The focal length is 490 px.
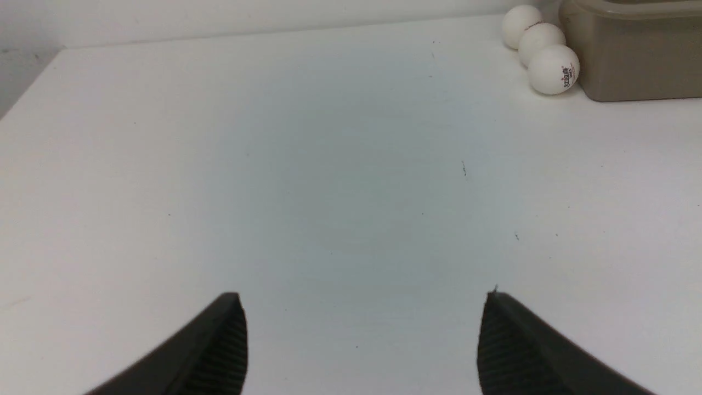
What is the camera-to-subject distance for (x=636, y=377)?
23.8 cm

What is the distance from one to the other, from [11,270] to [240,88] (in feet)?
0.777

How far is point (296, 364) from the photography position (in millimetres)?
252

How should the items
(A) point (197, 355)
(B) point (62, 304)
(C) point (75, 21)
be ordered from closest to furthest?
1. (A) point (197, 355)
2. (B) point (62, 304)
3. (C) point (75, 21)

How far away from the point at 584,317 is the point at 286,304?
16.1cm

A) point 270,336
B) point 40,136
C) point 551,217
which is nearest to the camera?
point 270,336

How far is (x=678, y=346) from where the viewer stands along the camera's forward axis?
248mm

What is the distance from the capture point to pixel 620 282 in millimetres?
278

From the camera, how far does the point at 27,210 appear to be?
13.77 inches

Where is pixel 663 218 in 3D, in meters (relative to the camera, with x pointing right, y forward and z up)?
(0.194, 0.311, -0.009)

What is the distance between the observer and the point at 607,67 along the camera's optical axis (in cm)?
37.0

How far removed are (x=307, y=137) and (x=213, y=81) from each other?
138mm

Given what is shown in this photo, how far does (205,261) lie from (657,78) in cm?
35.6

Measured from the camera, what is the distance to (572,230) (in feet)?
1.013

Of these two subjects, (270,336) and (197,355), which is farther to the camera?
(270,336)

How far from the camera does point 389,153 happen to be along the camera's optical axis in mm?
375

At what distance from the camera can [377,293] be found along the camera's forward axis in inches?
11.07

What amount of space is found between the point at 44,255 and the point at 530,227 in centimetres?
30.9

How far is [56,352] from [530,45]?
16.23 inches

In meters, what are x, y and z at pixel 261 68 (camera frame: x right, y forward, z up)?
(-0.090, 0.484, 0.132)

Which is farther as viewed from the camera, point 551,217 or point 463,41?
point 463,41

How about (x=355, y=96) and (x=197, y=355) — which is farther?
(x=355, y=96)

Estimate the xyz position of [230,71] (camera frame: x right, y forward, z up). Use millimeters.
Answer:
(-119, 482, 128)
